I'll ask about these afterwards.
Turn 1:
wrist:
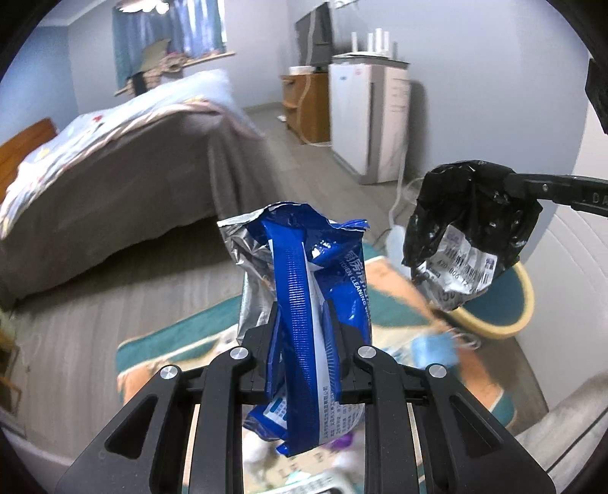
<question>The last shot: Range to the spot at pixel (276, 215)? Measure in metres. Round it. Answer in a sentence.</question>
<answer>The spot at pixel (276, 215) is at a depth of 0.13 metres.</answer>
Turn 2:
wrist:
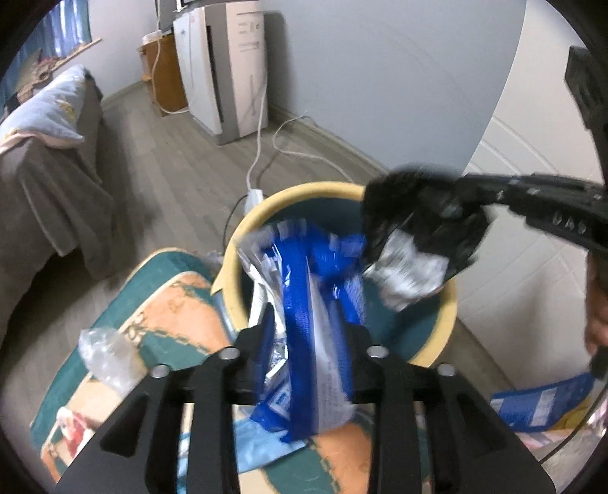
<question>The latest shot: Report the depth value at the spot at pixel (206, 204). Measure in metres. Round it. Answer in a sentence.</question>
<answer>The distance from the camera to the spot at pixel (206, 204) comes out to 0.63 metres.</answer>
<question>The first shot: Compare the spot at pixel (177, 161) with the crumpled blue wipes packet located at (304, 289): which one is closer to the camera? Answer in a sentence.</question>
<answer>The nearer to the camera, of the spot at pixel (177, 161) and the crumpled blue wipes packet located at (304, 289), is the crumpled blue wipes packet located at (304, 289).</answer>
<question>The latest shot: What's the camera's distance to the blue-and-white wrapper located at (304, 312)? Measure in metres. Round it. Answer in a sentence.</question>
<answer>Measured from the camera, the blue-and-white wrapper located at (304, 312) is 0.11 metres away.</answer>
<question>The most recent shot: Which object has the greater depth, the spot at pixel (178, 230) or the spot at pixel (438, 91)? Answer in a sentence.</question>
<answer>Between the spot at pixel (178, 230) and the spot at pixel (438, 91), the one lying at greater depth is the spot at pixel (178, 230).</answer>
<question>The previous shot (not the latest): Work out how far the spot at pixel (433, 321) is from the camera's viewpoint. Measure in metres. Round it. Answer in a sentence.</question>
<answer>The distance between the lens and the spot at pixel (433, 321) is 0.30 metres.</answer>
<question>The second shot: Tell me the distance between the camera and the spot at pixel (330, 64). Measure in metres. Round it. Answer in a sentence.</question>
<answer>The z-distance from the camera to the spot at pixel (330, 64) is 0.53 metres.</answer>
